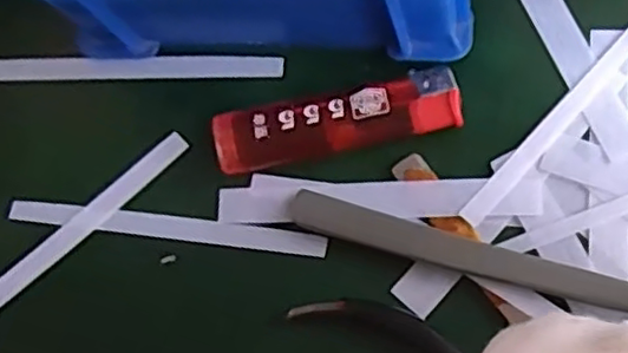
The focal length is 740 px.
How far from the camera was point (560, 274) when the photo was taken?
0.739ft

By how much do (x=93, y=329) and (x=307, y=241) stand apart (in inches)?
3.04

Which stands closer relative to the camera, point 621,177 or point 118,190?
point 621,177

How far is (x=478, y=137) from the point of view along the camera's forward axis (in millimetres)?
249

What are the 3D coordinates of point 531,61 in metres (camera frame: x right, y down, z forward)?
(0.076, -0.041, 0.254)

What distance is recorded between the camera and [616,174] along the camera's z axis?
233mm

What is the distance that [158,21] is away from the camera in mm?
283

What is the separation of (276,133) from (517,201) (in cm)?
8.4

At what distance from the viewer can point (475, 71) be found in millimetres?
258

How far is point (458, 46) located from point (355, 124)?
0.045 meters

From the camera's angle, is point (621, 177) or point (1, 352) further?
point (1, 352)

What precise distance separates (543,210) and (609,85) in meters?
0.051

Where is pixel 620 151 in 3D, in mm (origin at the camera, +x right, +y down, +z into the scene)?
(102, -9, 235)

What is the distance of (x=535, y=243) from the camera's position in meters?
0.234

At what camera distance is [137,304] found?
27.0 cm

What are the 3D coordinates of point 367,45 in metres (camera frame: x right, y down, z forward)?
(0.021, -0.046, 0.271)

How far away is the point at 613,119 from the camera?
0.240 metres

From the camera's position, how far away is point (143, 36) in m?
0.286

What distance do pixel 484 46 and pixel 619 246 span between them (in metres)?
0.085

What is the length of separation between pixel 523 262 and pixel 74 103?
217 millimetres
